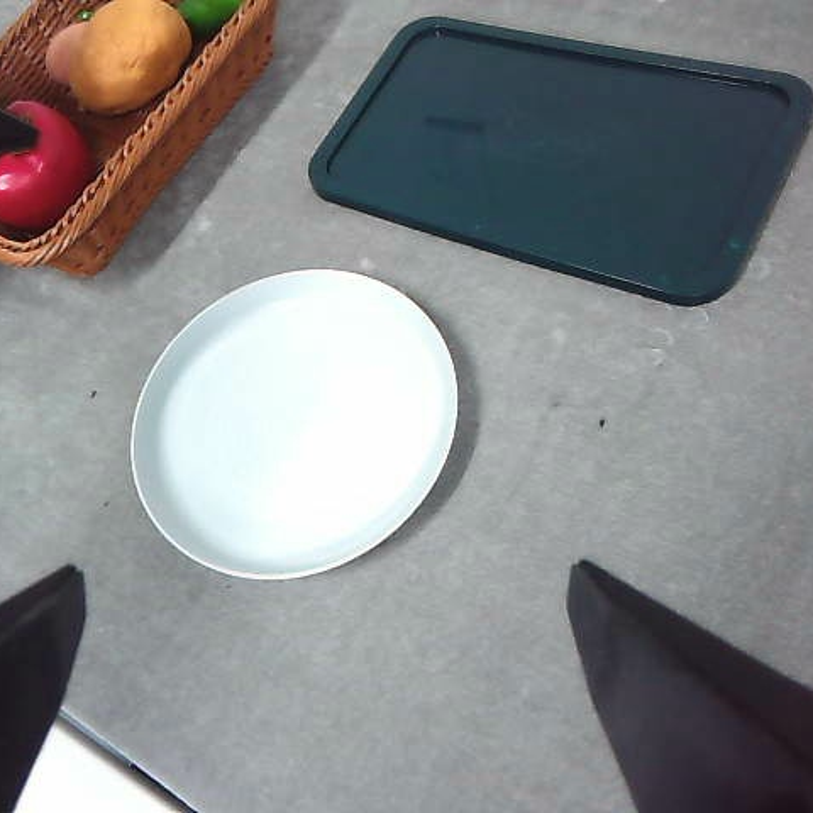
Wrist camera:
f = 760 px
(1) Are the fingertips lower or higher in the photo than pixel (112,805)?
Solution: In the photo, the fingertips appear higher than pixel (112,805).
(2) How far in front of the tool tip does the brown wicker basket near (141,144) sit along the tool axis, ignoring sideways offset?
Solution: About 40.3 cm.
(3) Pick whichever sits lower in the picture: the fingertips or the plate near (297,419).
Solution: In the picture, the fingertips appear lower than the plate near (297,419).
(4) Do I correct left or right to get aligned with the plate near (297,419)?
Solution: Left.
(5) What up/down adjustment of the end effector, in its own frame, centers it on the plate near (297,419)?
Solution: It's 9.1 cm down in the gripper's frame.
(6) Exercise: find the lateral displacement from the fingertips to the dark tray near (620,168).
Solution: I'd say 17.0 cm right.
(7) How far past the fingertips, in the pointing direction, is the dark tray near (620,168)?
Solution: 36.0 cm more.
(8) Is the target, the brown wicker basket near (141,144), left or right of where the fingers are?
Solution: My answer: left.
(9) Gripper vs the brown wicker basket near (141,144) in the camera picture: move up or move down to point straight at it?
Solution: Move up in the image.
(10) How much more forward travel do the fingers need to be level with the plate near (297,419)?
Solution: 29.2 cm ahead.
